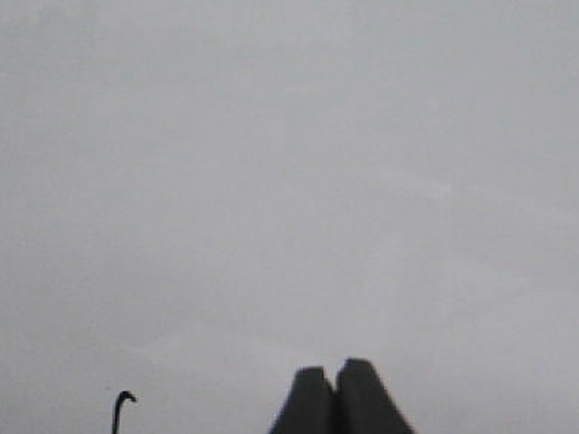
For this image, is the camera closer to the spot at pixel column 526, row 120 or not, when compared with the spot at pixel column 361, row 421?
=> No
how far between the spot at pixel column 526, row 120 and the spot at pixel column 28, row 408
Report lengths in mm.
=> 267
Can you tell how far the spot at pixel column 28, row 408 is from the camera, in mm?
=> 352
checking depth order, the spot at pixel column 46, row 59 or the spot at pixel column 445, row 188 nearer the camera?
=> spot at pixel column 445, row 188
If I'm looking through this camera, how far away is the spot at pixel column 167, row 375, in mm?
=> 294
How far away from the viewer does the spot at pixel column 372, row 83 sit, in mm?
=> 229
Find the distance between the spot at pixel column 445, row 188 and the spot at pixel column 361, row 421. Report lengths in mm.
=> 139
